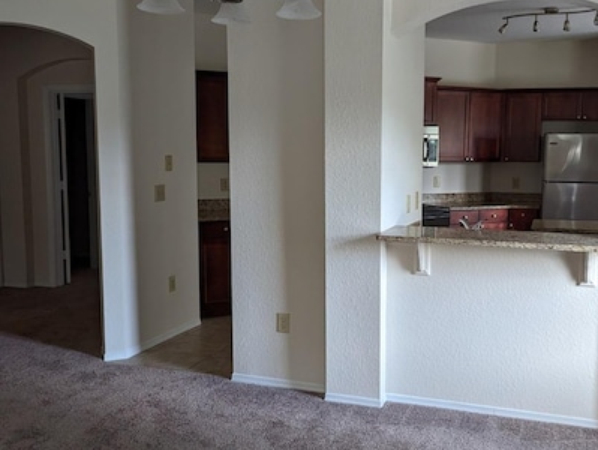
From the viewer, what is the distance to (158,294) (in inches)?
195

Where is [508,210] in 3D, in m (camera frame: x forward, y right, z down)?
(6.65, 2.14, -0.15)

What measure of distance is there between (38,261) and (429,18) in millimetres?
5067

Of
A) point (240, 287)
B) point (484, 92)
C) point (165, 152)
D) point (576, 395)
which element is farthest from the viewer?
point (484, 92)

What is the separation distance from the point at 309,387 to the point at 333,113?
1.60m

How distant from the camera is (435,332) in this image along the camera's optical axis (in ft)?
11.8

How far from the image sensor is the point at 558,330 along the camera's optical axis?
10.9 feet

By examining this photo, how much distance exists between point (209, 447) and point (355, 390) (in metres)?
0.91

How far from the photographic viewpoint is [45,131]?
6.91 m

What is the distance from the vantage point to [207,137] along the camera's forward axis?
5824mm

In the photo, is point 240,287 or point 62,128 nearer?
point 240,287

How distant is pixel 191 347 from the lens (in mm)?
4868

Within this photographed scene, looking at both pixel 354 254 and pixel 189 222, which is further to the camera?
pixel 189 222

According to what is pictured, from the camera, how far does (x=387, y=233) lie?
11.7 ft

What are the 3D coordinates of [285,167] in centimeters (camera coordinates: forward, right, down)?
(387, -7, -33)

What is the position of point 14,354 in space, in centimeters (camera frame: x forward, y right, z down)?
(475, -194, 89)

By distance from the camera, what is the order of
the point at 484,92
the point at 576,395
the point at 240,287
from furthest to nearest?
1. the point at 484,92
2. the point at 240,287
3. the point at 576,395

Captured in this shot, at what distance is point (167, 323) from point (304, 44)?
2.42 metres

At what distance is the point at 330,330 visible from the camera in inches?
148

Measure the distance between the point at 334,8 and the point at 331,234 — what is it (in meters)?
1.21

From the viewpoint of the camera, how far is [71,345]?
4.95 meters

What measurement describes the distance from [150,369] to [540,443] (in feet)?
8.04
